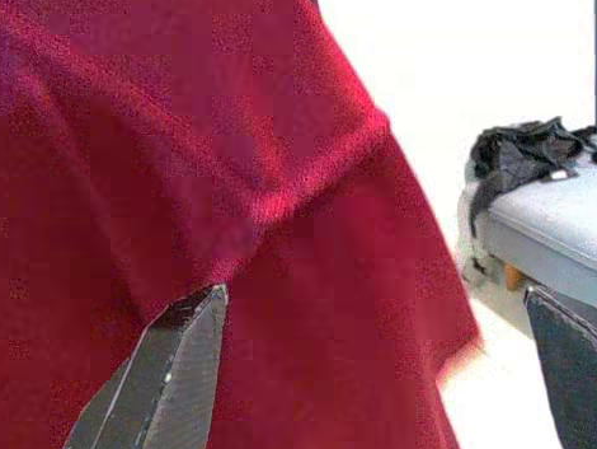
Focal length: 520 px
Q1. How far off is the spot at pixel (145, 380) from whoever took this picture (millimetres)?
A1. 79 millimetres

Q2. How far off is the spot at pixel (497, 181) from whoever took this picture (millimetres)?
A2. 1104 millimetres

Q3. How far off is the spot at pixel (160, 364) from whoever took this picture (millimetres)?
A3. 82 millimetres

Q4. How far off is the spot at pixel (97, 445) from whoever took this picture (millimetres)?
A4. 70 millimetres

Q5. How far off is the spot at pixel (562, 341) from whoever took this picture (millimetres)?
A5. 93 millimetres

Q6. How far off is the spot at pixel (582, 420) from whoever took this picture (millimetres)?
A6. 84 millimetres

